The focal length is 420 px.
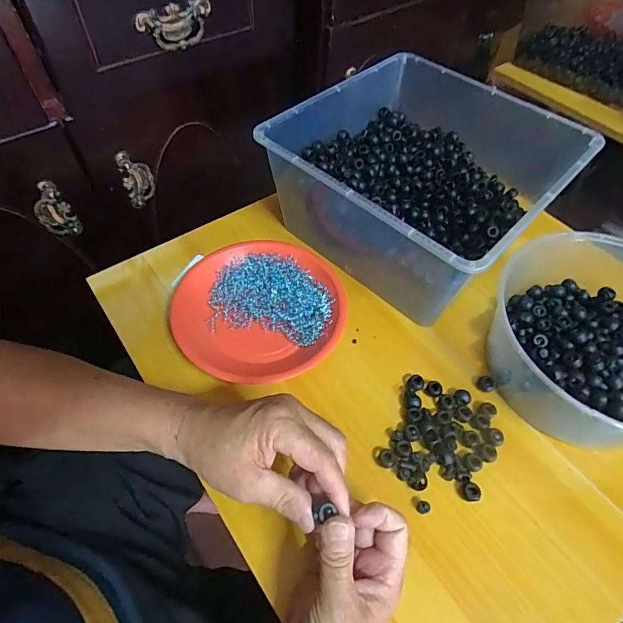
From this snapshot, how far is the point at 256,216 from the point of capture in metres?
0.59

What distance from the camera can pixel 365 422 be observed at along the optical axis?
1.386 feet

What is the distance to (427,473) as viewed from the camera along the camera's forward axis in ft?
1.29

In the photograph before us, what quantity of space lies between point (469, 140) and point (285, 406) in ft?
1.64

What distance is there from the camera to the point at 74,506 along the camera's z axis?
40.4cm

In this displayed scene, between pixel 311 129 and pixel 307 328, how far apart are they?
0.855 ft

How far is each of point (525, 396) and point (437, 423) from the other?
0.10 metres

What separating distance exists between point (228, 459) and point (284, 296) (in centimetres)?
24.0

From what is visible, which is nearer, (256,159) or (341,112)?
(341,112)

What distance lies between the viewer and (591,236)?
0.45 metres

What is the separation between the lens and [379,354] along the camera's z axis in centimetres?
47.6

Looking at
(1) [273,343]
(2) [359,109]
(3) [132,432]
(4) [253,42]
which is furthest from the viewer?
(2) [359,109]

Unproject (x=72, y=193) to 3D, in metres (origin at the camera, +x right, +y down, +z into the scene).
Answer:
(-0.311, -0.154, 0.541)

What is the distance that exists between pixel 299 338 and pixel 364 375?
0.272ft

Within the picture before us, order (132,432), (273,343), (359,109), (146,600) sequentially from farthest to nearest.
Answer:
(359,109) > (273,343) > (146,600) > (132,432)

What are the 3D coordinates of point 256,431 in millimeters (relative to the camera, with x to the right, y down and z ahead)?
(-38, 84, 289)

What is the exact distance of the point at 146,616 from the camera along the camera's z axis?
354 millimetres

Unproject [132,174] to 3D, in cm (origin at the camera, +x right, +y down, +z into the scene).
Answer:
(-24.6, -18.8, 56.9)

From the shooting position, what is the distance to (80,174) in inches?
20.91

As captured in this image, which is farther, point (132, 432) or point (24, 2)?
point (24, 2)

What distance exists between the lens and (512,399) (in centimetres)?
43.5

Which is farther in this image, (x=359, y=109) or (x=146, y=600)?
(x=359, y=109)

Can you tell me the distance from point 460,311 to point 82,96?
1.689 ft
